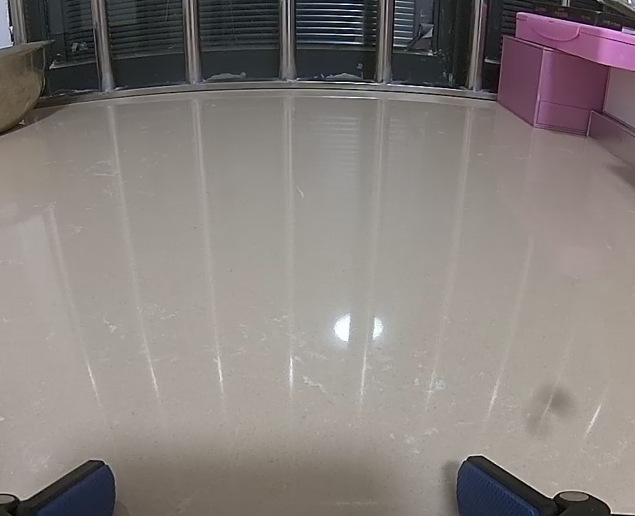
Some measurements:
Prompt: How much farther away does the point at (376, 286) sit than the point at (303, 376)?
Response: approximately 5 cm

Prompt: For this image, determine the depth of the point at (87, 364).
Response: approximately 18 cm

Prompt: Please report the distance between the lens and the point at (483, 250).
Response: approximately 27 cm

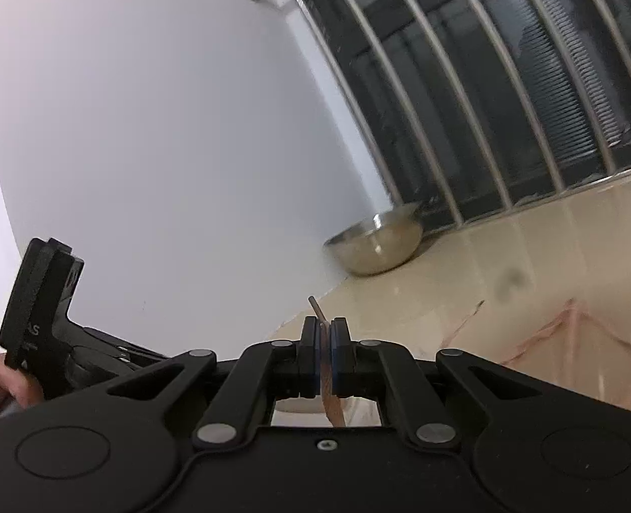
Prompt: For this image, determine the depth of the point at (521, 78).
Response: approximately 59 cm

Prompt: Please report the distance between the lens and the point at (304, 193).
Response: approximately 81 cm

